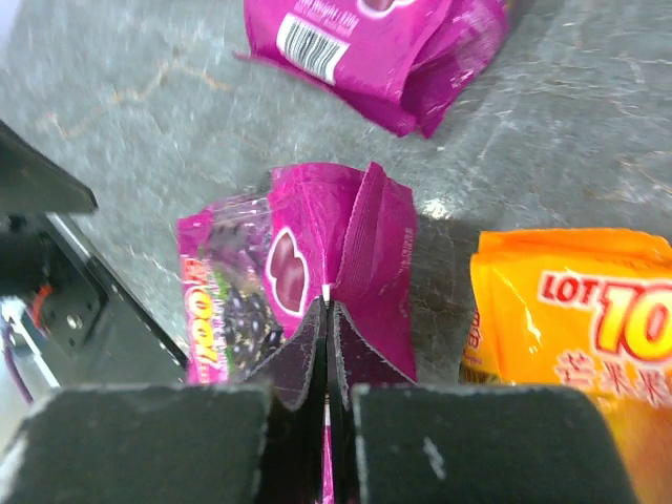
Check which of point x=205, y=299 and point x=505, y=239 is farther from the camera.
That would be point x=205, y=299.
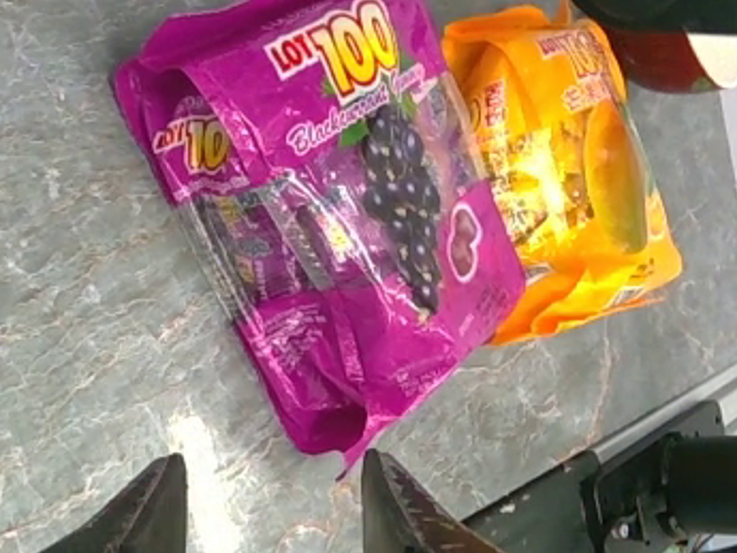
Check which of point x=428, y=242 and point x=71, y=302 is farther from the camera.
That would be point x=428, y=242.
